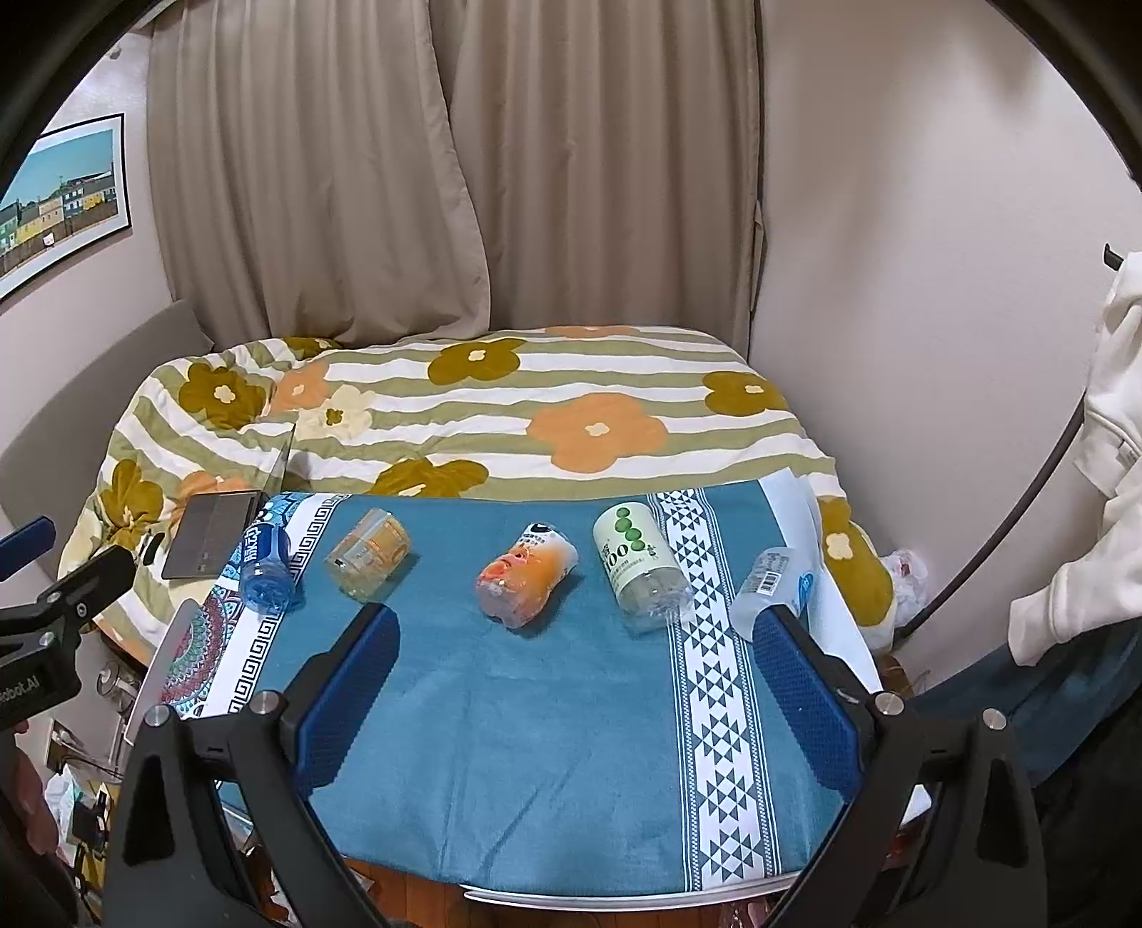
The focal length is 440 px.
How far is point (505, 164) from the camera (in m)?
1.094
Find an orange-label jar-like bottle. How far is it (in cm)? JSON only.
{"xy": [370, 553], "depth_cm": 38.1}
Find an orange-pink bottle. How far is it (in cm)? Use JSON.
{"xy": [524, 575], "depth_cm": 35.6}
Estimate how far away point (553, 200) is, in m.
1.184
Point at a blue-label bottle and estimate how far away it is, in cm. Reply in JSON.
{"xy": [265, 563], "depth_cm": 35.8}
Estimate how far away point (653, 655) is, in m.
0.352
